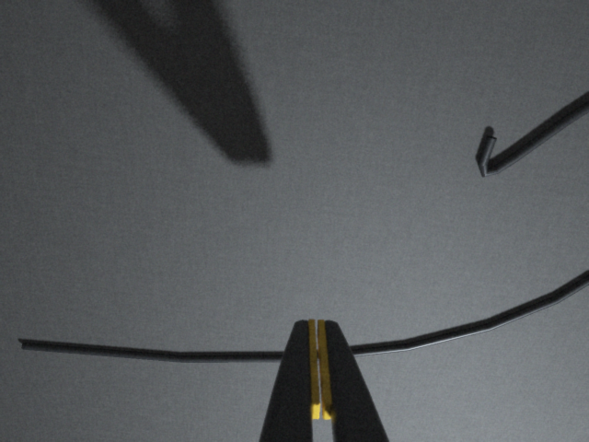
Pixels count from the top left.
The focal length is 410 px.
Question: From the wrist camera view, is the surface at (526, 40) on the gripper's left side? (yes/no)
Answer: No

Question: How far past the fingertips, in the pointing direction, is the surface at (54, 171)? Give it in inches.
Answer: Still 2.1 inches.

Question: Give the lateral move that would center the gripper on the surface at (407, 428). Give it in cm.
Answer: Looks like 6.5 centimetres to the right.

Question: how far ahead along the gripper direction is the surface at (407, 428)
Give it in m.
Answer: That'd be 0.052 metres.

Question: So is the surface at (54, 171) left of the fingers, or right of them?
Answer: Left.

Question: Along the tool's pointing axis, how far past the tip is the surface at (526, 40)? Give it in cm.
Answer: 4.5 centimetres or so.

